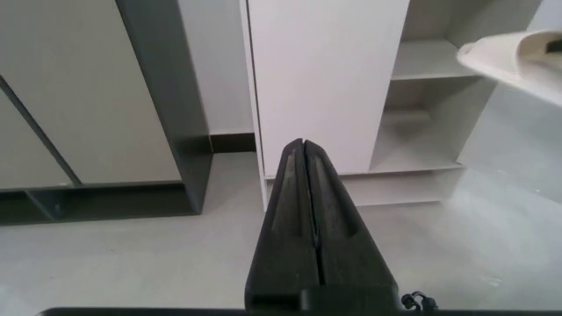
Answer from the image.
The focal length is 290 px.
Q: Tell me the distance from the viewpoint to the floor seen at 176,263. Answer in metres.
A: I'd say 0.767 metres.
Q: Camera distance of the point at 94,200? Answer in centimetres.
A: About 89.0 centimetres from the camera.
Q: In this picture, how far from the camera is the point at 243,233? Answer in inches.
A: Roughly 32.6 inches from the viewpoint.
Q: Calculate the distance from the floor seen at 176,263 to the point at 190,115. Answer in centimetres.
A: Somewhere around 42.0 centimetres.
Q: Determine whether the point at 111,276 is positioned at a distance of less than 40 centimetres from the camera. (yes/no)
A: No
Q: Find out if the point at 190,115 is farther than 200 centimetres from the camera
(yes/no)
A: No
